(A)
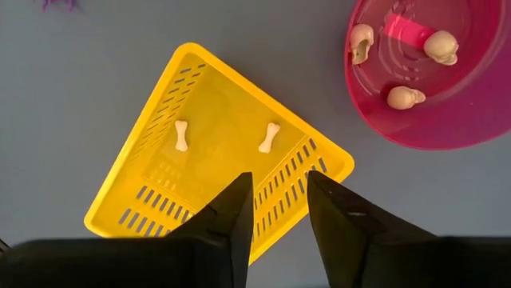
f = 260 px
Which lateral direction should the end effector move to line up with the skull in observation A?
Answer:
right
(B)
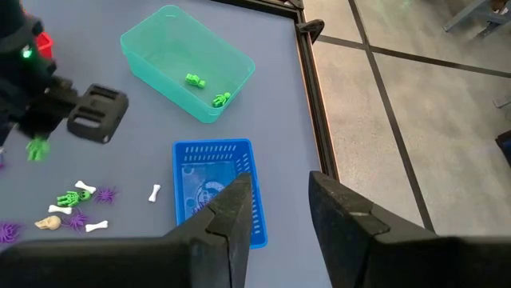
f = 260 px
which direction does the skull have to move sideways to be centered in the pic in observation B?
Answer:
right
